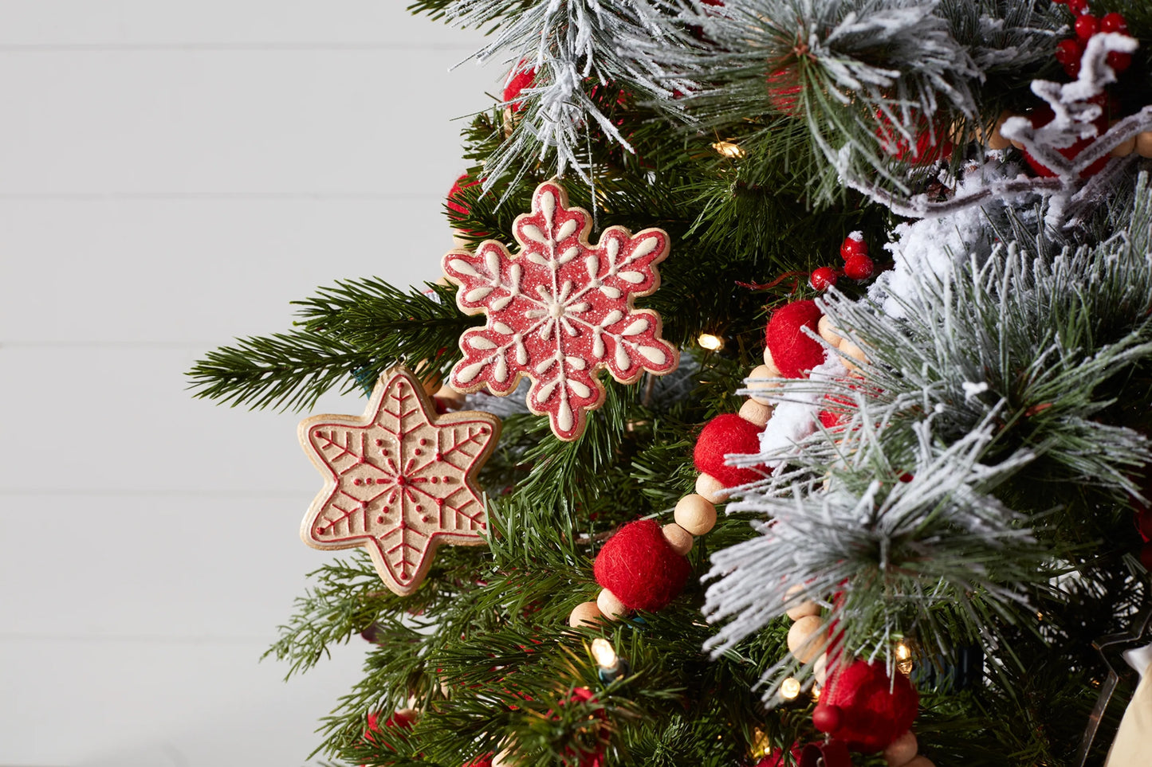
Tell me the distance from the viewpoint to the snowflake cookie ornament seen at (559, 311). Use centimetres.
56.8 cm.
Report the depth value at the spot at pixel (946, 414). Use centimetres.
42.7 cm.
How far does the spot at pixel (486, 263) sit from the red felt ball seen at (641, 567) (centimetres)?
15.4 cm.
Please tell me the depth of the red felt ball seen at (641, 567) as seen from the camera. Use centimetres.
51.8 cm.
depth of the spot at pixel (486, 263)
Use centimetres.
56.7 cm.
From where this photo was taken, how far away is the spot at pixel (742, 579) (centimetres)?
39.9 cm.
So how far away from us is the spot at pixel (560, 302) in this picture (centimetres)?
56.7 cm.
